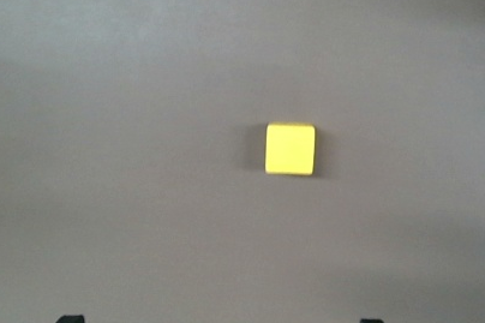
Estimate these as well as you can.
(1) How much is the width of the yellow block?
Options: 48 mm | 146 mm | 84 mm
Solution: 48 mm
